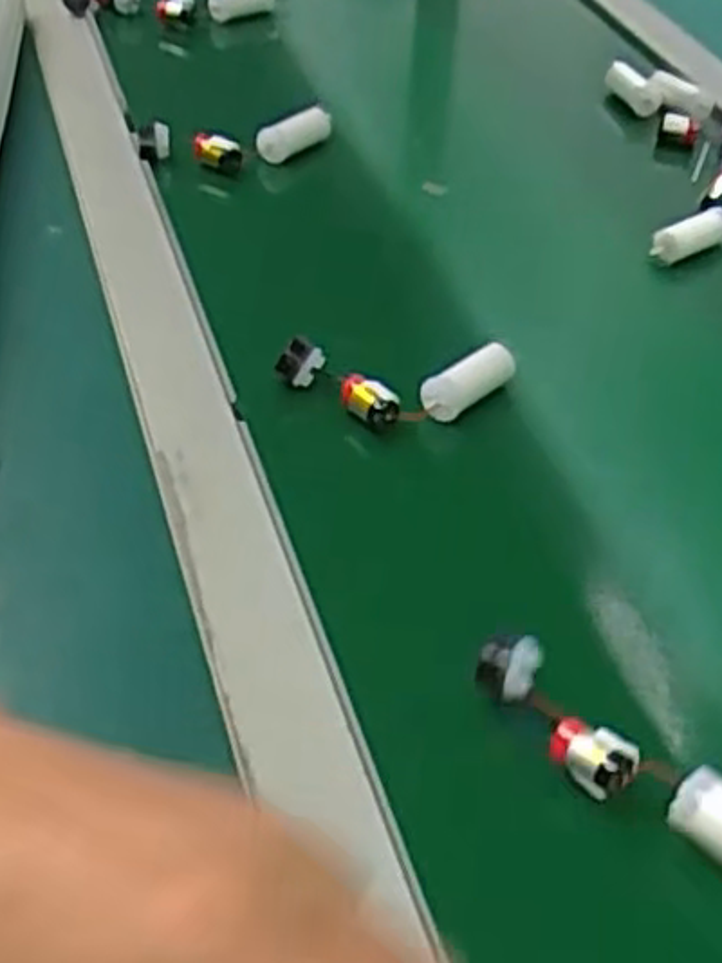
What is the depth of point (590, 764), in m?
0.40
